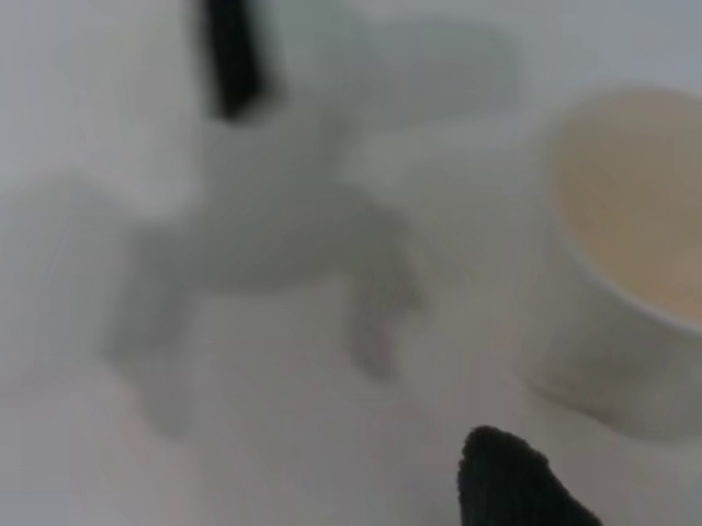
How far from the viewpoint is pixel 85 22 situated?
0.296m

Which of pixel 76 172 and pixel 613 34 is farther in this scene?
pixel 613 34

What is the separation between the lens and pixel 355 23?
12.42 inches

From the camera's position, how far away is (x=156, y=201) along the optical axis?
25.8 centimetres

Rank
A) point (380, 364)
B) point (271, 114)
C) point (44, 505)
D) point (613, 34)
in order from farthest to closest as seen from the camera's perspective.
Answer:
point (613, 34)
point (271, 114)
point (380, 364)
point (44, 505)

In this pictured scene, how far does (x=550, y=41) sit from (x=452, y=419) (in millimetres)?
198

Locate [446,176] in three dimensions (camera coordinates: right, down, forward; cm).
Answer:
(3.7, -3.7, 28.0)

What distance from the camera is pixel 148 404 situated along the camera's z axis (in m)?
0.222

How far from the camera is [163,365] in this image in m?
0.228

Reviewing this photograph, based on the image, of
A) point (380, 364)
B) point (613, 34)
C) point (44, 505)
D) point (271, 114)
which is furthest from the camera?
point (613, 34)

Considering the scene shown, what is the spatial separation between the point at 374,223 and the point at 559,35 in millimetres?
147

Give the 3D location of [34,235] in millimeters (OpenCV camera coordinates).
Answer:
(-119, -11, 246)

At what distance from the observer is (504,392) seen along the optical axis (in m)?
0.237

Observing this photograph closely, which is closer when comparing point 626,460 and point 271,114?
point 626,460

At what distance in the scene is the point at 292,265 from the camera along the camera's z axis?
0.826 feet

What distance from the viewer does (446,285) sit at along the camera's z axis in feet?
0.837

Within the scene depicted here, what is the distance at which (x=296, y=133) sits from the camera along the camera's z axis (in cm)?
28.2

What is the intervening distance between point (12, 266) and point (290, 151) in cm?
11.3

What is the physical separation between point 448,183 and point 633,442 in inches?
4.76

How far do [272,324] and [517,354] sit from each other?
0.090 meters

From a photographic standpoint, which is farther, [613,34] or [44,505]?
[613,34]

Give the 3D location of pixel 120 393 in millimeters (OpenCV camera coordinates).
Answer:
(-79, 43, 222)

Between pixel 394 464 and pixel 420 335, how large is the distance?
0.155 feet
